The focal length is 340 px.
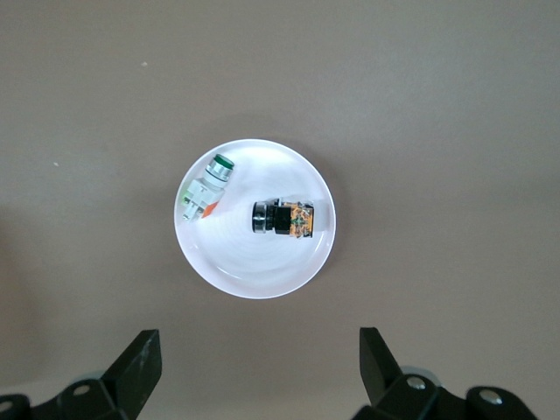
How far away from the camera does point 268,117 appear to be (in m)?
0.378

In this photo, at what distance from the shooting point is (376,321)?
0.412 meters

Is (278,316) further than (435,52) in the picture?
Yes

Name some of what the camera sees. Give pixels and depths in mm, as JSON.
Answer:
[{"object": "switch", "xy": [282, 219], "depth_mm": 367}]

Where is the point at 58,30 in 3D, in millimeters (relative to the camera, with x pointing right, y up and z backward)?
(-255, 207, -383)

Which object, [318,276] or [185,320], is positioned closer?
[318,276]

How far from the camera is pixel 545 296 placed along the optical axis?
1.257 feet

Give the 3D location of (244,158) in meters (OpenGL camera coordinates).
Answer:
(-0.042, 0.060, -0.385)

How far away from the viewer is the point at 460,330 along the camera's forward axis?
1.320ft

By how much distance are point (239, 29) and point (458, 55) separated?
0.757 ft

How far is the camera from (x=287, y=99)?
1.219ft

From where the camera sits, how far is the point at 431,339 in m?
0.409

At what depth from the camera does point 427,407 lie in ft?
0.306

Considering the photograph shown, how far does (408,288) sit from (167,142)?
0.331m

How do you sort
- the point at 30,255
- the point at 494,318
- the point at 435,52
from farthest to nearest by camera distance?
the point at 30,255 → the point at 494,318 → the point at 435,52

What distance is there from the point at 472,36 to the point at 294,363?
1.392 feet

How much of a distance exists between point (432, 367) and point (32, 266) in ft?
1.755

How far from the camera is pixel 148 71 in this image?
1.251 ft
